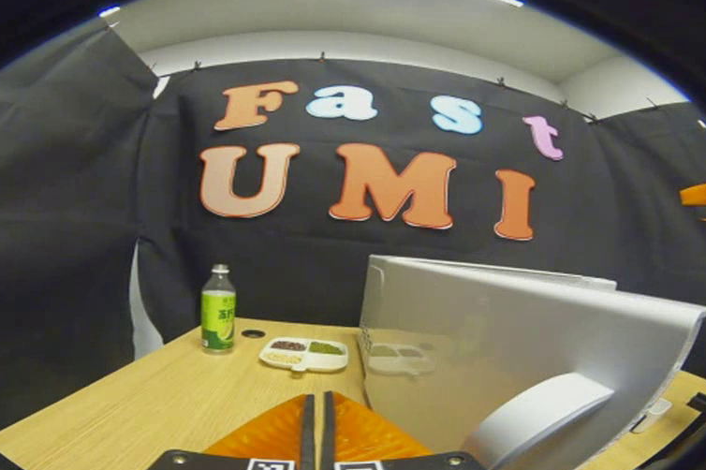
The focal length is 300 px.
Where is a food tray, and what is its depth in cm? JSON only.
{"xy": [305, 354], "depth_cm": 58.0}
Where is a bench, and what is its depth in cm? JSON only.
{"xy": [156, 405], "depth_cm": 32.2}
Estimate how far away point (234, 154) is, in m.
0.875
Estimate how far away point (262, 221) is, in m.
0.892
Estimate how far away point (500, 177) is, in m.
0.802
